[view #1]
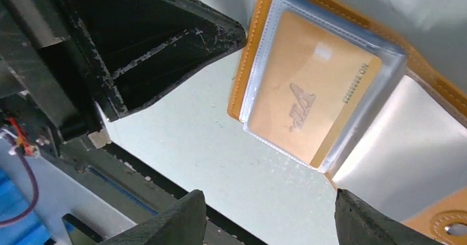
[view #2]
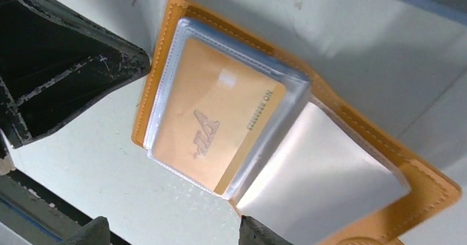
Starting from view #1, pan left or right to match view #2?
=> right
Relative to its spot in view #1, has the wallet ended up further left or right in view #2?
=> left
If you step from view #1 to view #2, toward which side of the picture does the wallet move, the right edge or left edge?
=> left edge
